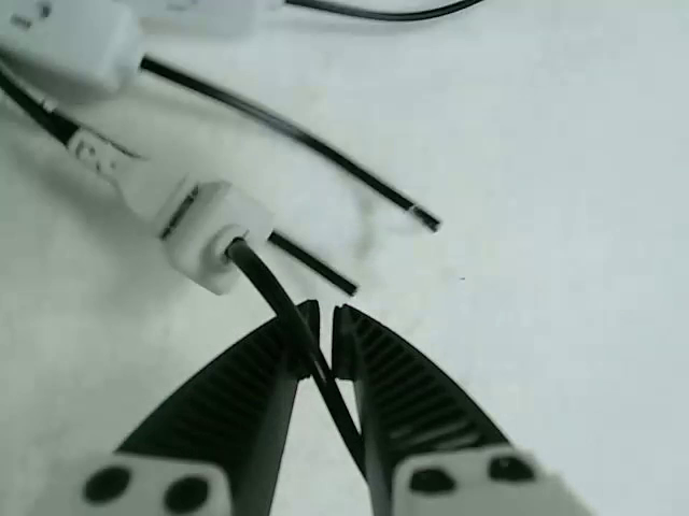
**Question:** Ranking the white connector block seen at 206,238 and point 329,97 by distance from the camera, which comes out farther?
**Answer:** Of the pair the white connector block seen at 206,238 and point 329,97, the one farther out is point 329,97.

**Question:** What's the z-distance of point 515,356 from the camera?
**Answer:** In this image, the depth of point 515,356 is roughly 22.2 centimetres.

**Question:** Is point 314,457 nearer than 14 centimetres to the camera or not?
**Answer:** no

**Question:** How much distance separates the camera from point 483,208?
**Answer:** The photo places point 483,208 at a depth of 22.1 centimetres.

**Question:** For the log: distance between point 314,457 and the white connector block seen at 206,238?
**Answer:** The distance separating point 314,457 and the white connector block seen at 206,238 is roughly 10.6 centimetres.

**Question:** I need to know if point 293,281 is closer than 13 centimetres to the camera.
**Answer:** no

**Question:** What is the distance between the camera and point 368,281?
**Answer:** Along the camera's viewing axis, point 368,281 is 20.9 centimetres out.

**Question:** Is point 215,177 less than 45 centimetres from the camera?
**Answer:** yes

